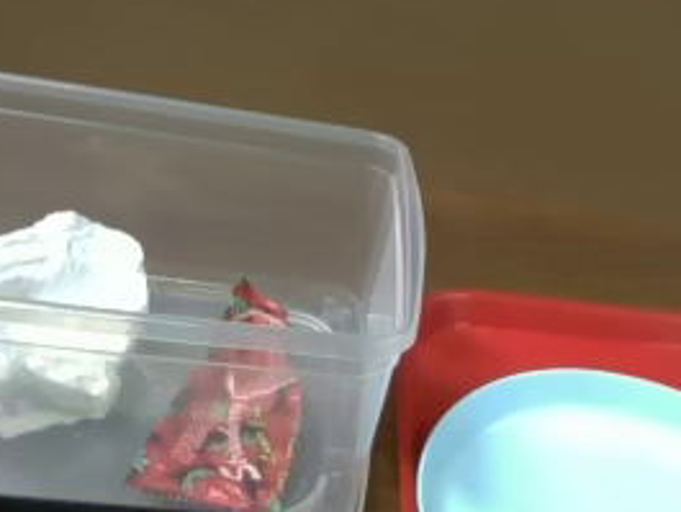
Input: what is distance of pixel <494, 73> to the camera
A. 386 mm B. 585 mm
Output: B
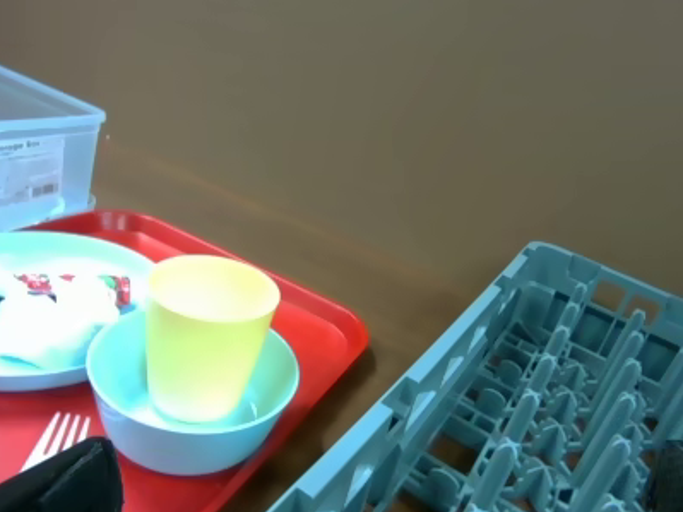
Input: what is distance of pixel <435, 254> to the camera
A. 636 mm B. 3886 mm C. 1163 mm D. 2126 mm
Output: A
